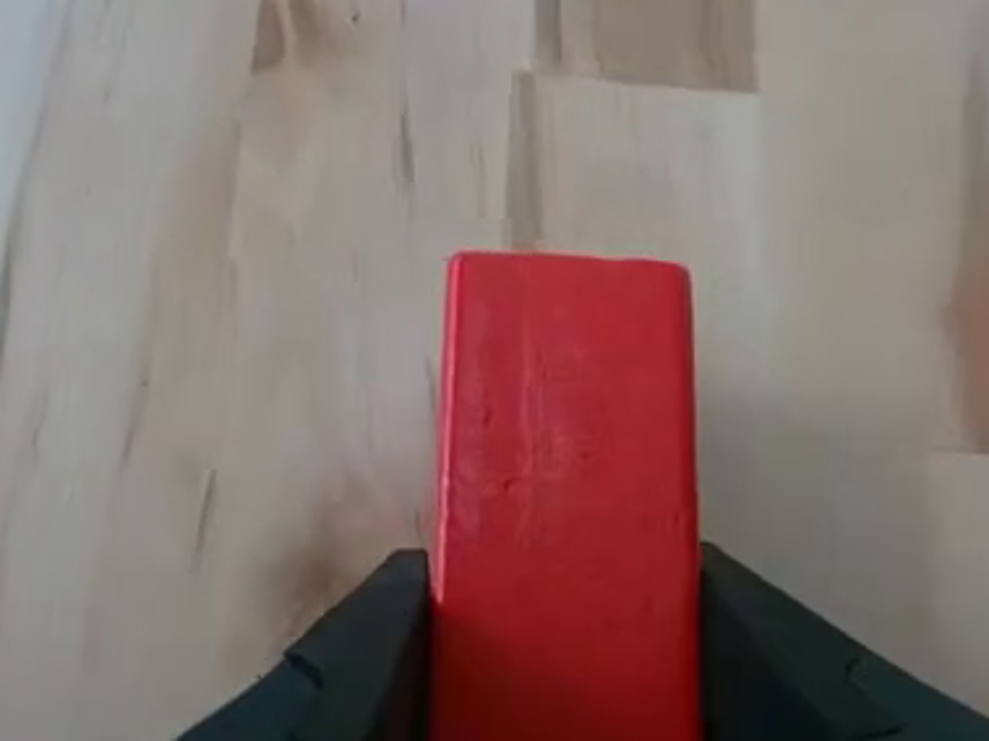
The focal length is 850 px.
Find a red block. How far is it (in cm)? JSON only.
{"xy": [564, 630], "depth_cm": 8.8}
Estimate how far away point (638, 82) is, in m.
0.144
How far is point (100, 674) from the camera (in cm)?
11.3
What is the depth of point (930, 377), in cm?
13.3
